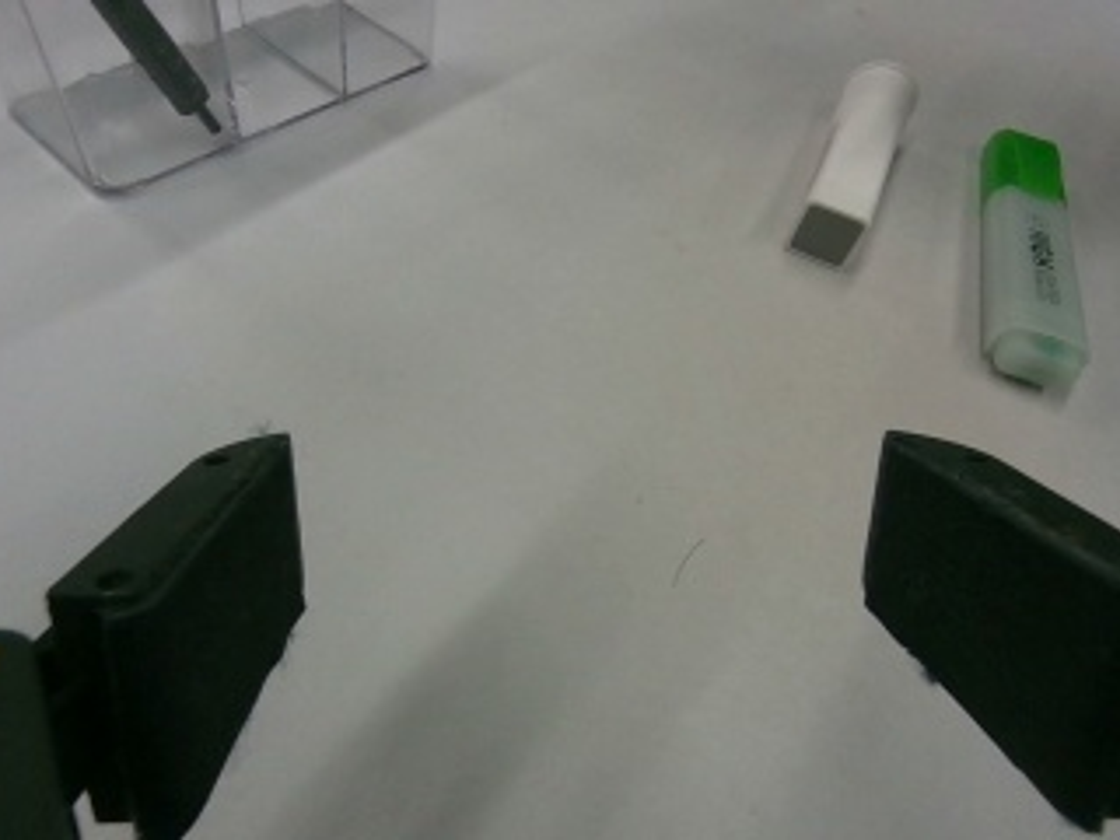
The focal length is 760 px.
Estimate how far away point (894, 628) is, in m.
0.093
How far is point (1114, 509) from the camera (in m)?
0.194
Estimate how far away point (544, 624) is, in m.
0.155
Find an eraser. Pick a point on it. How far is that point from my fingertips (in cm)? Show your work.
Where the fingertips would meet: pixel (589, 470), depth ≈ 11.4 cm
Eraser: pixel (855, 159), depth ≈ 23.7 cm
Ahead = object depth - fingertip depth = 23.7 - 11.4 = 12.3 cm
Right of the fingertips ≈ 9.4 cm
Down from the fingertips ≈ -8.9 cm
Straight-line distance = √(ahead² + right² + down²) = √(12.3² + 9.4² + (-8.9)²) = 17.9 cm
